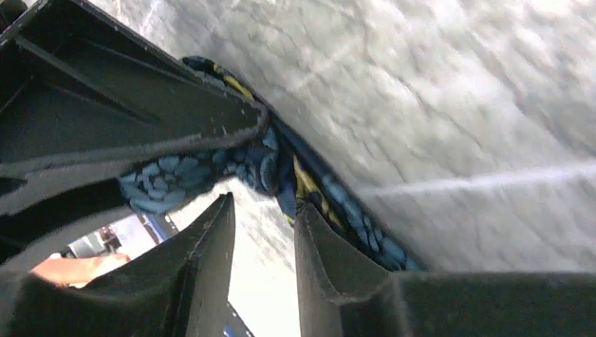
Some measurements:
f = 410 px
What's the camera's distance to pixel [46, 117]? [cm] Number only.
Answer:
12.2
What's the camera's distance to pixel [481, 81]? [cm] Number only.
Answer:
8.5
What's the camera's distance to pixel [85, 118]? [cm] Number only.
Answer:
12.5
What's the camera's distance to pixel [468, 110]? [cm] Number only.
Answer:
9.1
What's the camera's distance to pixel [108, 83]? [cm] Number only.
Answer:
13.3
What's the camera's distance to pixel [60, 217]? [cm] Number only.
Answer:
14.1
